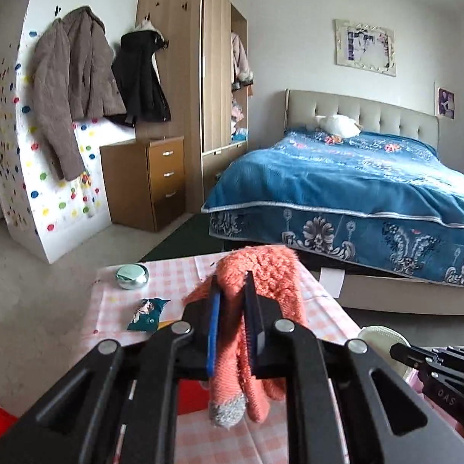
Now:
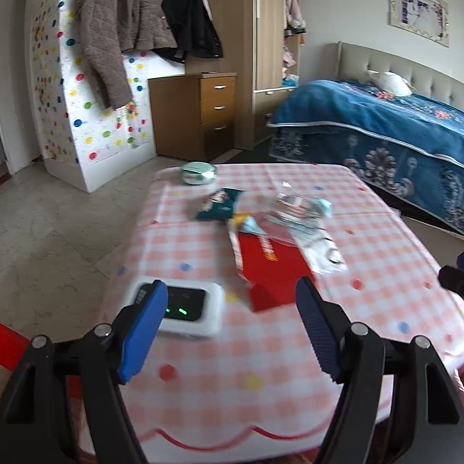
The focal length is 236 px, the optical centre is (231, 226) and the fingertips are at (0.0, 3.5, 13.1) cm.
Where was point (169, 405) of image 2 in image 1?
out of view
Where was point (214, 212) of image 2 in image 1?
[141, 325]
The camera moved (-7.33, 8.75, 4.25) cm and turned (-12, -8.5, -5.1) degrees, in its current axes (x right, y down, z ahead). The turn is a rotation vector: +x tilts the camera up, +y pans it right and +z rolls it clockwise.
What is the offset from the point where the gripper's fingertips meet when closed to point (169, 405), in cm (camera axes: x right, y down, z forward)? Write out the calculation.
Match in image 1: out of view, so can't triangulate
Depth by eye: about 13.9 cm
Right of the camera: about -4.8 cm
Down from the camera: about 13.9 cm
Offset = (right, down, depth) - fingertips = (-4.8, 13.9, 13.9) - (0.0, 3.5, 13.1) = (-4.8, 10.4, 0.8) cm
Between the fingers? no
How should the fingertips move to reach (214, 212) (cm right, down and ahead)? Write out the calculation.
Match in image 1: (141, 325)
Lens distortion: too large to triangulate
Depth by eye: about 32.2 cm
Right of the camera = (x - centre x) * depth / focal length = (214 - 231) * 32.2 / 236 = -2.3 cm
Down from the camera = (y - centre y) * depth / focal length = (212 - 226) * 32.2 / 236 = -1.9 cm
Offset = (right, down, depth) - fingertips = (-2.3, -1.9, 32.2) - (0.0, 3.5, 13.1) = (-2.3, -5.4, 19.1) cm
Between the fingers? no
